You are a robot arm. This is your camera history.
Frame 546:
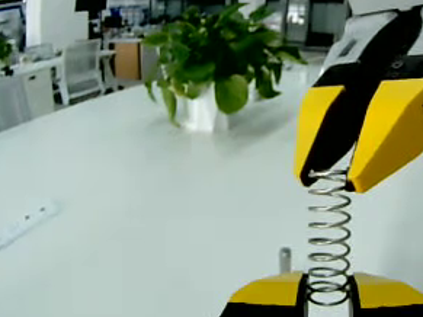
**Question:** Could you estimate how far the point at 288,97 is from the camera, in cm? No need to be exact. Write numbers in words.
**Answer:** One hundred one centimetres.

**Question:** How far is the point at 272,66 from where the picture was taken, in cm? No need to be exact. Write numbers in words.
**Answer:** Seventy-two centimetres.

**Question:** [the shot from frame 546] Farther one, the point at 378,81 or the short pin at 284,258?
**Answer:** The short pin at 284,258.

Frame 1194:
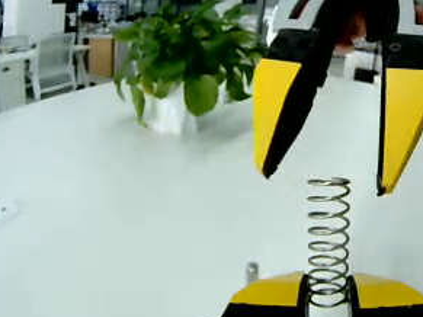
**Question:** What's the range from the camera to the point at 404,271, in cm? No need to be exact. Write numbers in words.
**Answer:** Thirty centimetres.

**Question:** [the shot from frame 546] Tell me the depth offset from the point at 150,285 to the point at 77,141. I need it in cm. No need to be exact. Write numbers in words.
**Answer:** Forty-one centimetres.

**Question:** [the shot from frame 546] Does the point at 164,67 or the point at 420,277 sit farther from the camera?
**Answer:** The point at 164,67.

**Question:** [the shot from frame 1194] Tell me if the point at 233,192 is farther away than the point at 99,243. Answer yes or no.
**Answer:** Yes.

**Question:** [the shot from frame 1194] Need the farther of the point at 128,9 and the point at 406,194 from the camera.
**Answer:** The point at 128,9.

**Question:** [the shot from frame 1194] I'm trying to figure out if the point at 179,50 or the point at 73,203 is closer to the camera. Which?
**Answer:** The point at 73,203.

